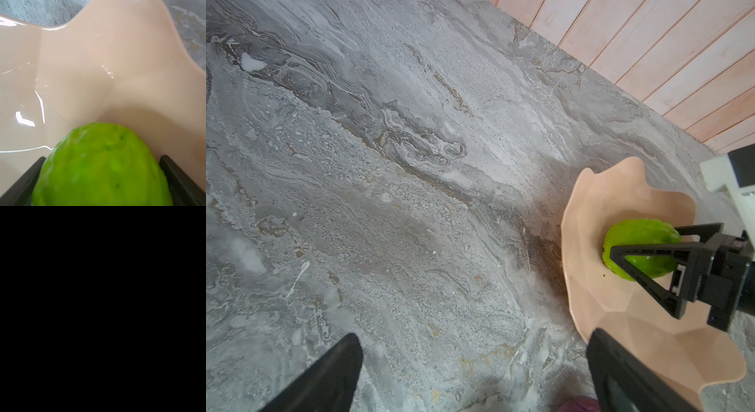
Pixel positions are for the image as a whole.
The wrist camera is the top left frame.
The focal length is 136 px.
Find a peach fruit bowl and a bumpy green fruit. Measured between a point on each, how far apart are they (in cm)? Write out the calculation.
Peach fruit bowl: at (63, 62), depth: about 9.9 cm
Bumpy green fruit: at (102, 169), depth: about 6.3 cm
Gap in the image plane: about 5.9 cm
Depth gap = 9.9 - 6.3 = 3.6 cm
Total distance = sqrt(gap in the image plane^2 + depth gap^2) = sqrt(5.9^2 + 3.6^2) = 6.9 cm
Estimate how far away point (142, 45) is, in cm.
7.5
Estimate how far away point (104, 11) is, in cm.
7.2
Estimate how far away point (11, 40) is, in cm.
8.9
